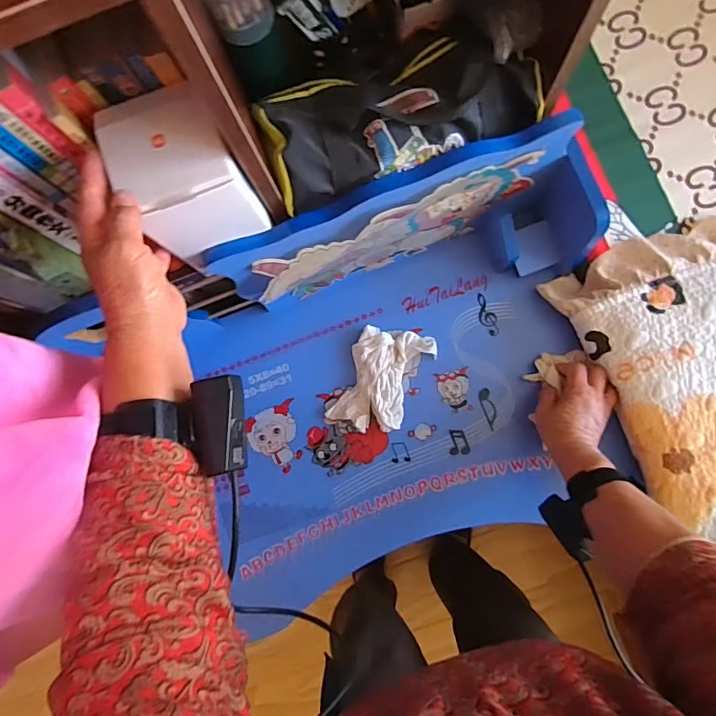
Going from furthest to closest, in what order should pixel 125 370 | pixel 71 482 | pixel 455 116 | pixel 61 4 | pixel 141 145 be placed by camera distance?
pixel 455 116
pixel 141 145
pixel 125 370
pixel 71 482
pixel 61 4

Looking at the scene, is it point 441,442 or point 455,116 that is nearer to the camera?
point 455,116

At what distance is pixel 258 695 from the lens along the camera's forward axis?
114.6 cm

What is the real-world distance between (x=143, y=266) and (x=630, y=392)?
549 millimetres

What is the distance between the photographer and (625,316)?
0.58 metres

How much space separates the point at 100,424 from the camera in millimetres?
325

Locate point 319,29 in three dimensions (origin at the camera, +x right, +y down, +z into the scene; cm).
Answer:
(-3.8, -32.1, 46.3)

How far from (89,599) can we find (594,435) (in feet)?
1.72

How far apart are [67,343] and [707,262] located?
29.92 inches

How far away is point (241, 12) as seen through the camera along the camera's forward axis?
1.331 feet

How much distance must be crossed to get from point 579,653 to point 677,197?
57.6 centimetres

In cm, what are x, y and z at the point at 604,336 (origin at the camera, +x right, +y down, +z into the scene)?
(30.7, -2.7, 58.9)

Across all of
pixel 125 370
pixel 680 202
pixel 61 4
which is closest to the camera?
pixel 61 4

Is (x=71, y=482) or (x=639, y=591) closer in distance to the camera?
(x=71, y=482)

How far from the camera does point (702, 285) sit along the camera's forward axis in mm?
576

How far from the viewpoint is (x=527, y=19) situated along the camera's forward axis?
417mm

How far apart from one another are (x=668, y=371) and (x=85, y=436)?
0.60m

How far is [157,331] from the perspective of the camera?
1.177ft

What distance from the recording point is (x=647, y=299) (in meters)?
0.58

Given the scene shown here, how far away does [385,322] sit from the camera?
0.68 meters

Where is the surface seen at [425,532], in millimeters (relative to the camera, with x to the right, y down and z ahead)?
(104, 270, 735)

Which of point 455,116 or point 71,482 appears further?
point 455,116

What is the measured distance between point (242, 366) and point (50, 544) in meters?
0.41
